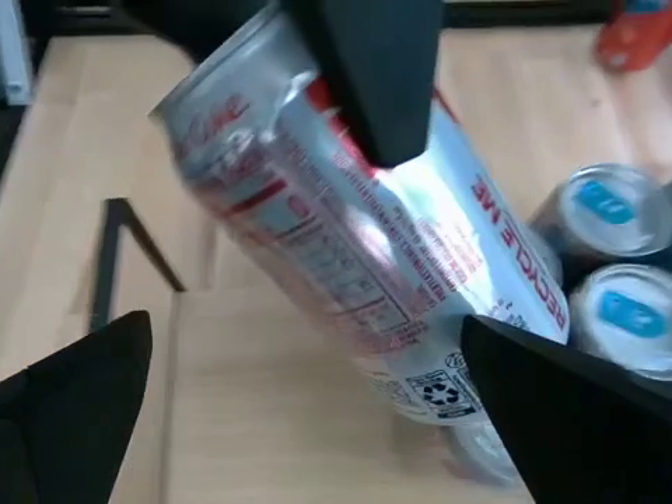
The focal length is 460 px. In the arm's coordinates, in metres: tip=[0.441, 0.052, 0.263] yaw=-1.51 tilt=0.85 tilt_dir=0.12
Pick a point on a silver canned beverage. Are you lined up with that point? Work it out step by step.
Silver canned beverage: pixel (338, 224)
Spot straight below the gripper: (319, 329)
Offset right in the image ~ 0.004 m
Offset up in the image ~ 0.014 m
Image right, in the arm's axes = (cos(yaw), sin(yaw)) = (cos(-1.51), sin(-1.51)) = (0.061, -0.998)
Image up, in the arm's axes = (-sin(yaw), cos(yaw)) = (0.998, 0.061)
Move = offset right * image right + offset up * image up = 0.004 * (0.061, -0.998) + 0.014 * (0.998, 0.061) = (0.014, -0.003) m
Goal = tip + move = (0.441, 0.052) + (0.014, -0.003) = (0.455, 0.049) m
Length of the move = sqrt(0.014**2 + (-0.003)**2) = 0.014 m
Lined up (within 0.02 m)? 0.014 < 0.02, so yes
